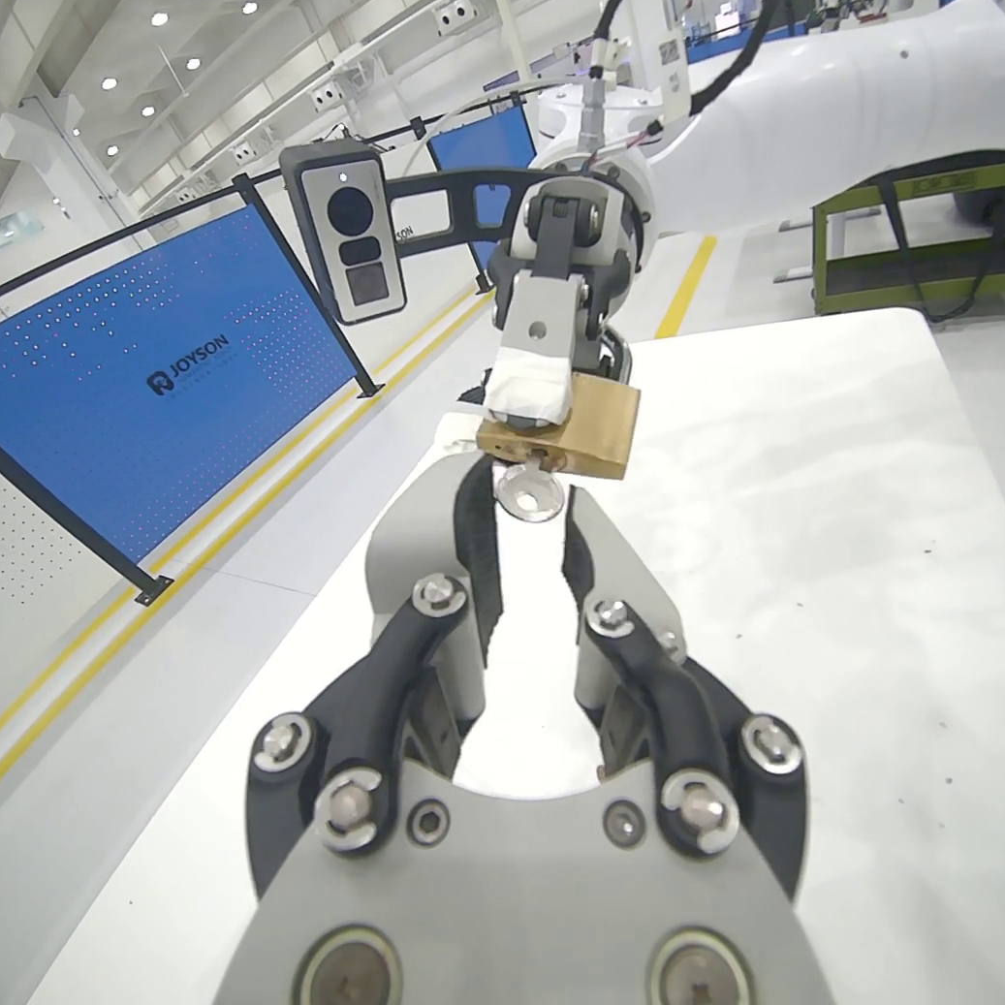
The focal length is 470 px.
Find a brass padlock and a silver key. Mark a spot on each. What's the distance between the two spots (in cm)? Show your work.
Brass padlock: pixel (575, 431), depth ≈ 13.2 cm
Silver key: pixel (529, 496), depth ≈ 13.0 cm
Difference across the image ≈ 2.2 cm
Depth difference = 13.2 - 13.0 = 0.2 cm
Straight-line distance = √(difference across the image² + depth difference²) = √(2.2² + 0.2²) = 2.2 cm
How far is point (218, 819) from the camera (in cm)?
33.2
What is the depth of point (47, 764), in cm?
126.5
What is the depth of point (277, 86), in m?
4.372
